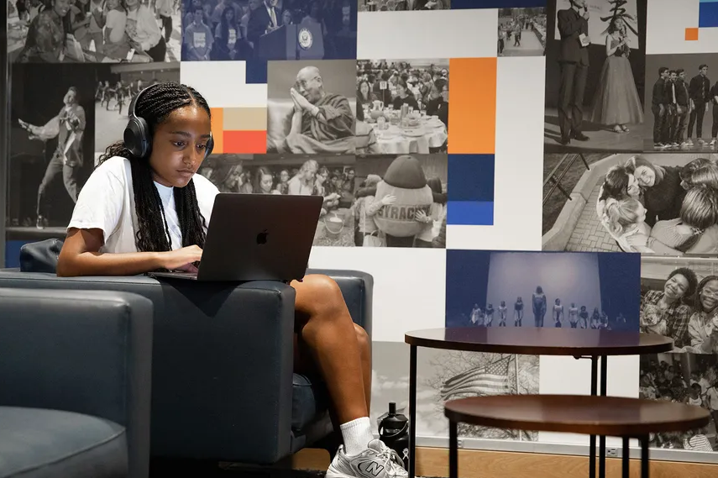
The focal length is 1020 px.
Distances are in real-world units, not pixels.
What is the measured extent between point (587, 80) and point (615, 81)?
94mm

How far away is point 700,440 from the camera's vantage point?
346 cm

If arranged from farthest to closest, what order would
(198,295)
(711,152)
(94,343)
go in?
(711,152) > (198,295) > (94,343)

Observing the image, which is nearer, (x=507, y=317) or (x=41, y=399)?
(x=41, y=399)

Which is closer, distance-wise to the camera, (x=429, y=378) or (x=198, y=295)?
(x=198, y=295)

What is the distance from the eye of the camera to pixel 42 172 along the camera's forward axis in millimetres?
3816

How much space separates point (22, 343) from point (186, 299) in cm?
52

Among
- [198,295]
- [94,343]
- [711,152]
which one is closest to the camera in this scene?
[94,343]

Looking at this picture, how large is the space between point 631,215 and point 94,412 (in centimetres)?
210

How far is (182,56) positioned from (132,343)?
194cm

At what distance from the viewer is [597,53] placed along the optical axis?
3.50 m

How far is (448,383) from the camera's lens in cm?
360

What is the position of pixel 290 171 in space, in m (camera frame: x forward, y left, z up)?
(3.68, 0.25, 0.24)

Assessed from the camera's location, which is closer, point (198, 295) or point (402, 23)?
point (198, 295)

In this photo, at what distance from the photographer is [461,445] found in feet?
11.7

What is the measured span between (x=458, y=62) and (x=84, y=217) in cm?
153

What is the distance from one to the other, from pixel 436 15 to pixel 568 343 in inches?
64.7

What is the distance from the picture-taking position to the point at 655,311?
347 cm

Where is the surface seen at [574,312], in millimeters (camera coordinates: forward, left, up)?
(3515, -739, -253)

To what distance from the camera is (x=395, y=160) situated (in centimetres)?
361

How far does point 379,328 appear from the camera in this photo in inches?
143

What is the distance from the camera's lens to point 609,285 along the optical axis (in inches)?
137

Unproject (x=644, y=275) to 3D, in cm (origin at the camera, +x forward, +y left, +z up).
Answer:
(348, -96, -12)
